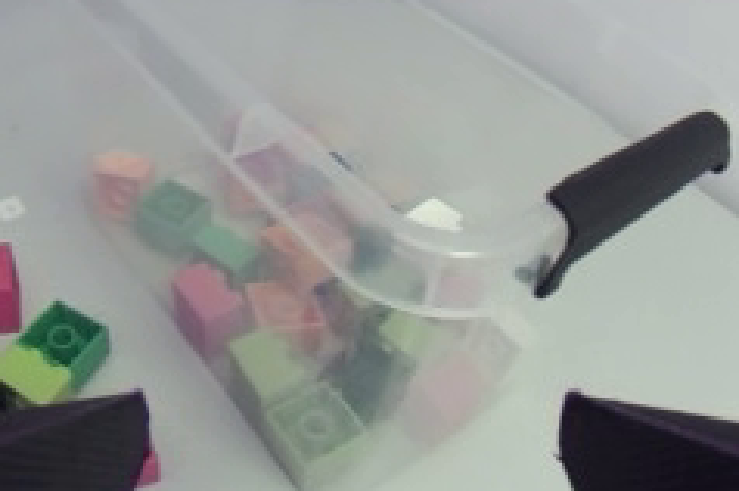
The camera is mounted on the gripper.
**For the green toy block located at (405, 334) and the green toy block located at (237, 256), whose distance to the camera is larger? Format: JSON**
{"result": "green toy block located at (237, 256)"}

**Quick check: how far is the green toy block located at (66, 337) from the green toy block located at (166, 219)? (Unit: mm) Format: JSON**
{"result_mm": 77}

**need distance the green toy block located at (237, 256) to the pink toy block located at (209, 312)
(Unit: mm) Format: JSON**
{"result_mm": 57}

